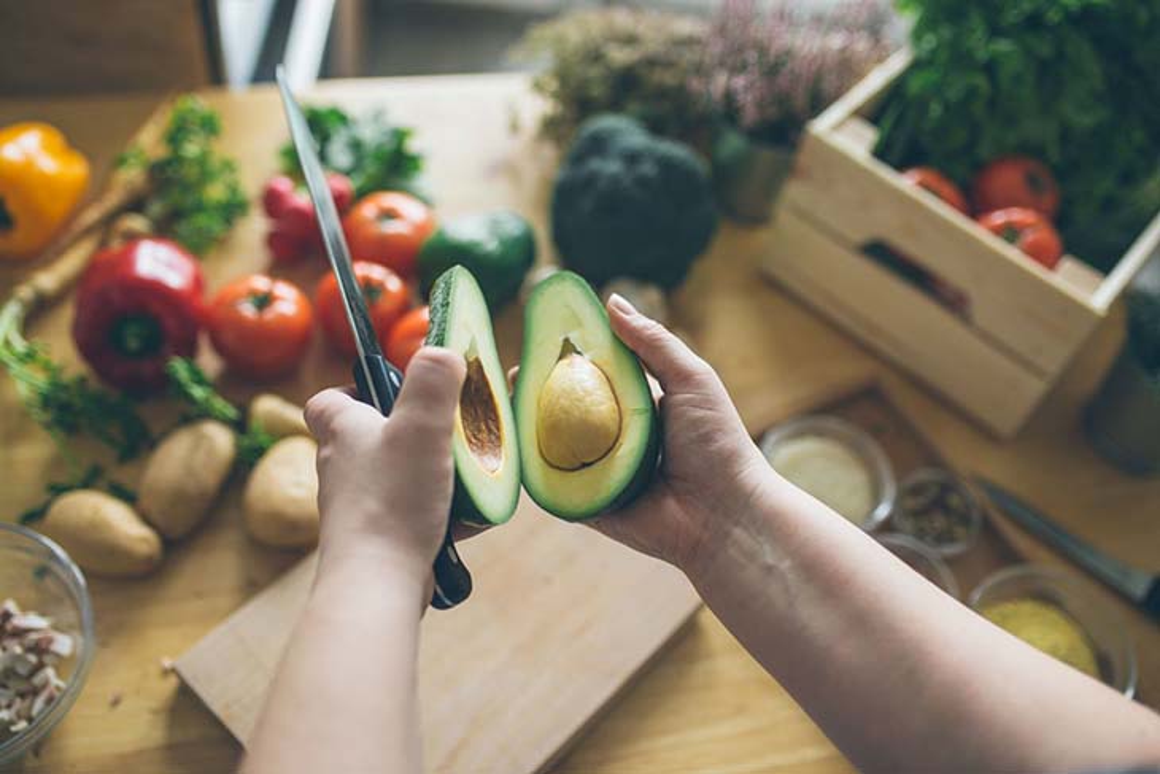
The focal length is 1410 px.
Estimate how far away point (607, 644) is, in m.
0.799
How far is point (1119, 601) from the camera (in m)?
0.863
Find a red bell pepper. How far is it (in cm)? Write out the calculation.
Pixel: (139, 312)
Opposite edges: (115, 385), (162, 239)
Size in the image = √((162 - 115)² + (385 - 239)²) = 153 px
Actual size ≈ 9.6 cm
Distance = focal length × actual size / size in the image = 1410 × 9.6 / 153 = 88.5 cm
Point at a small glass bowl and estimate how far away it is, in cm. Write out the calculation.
Pixel: (1076, 609)
Opposite edges: (1001, 569), (1135, 660)
Size in the image = √((1135 - 1001)² + (660 - 569)²) = 162 px
Actual size ≈ 9.7 cm
Distance = focal length × actual size / size in the image = 1410 × 9.7 / 162 = 84.4 cm
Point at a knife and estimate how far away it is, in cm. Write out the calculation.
Pixel: (358, 318)
Opposite edges: (282, 65), (453, 604)
Size in the image = √((453 - 282)² + (604 - 65)²) = 565 px
Actual size ≈ 27.7 cm
Distance = focal length × actual size / size in the image = 1410 × 27.7 / 565 = 69.1 cm
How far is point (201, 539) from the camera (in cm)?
84.1
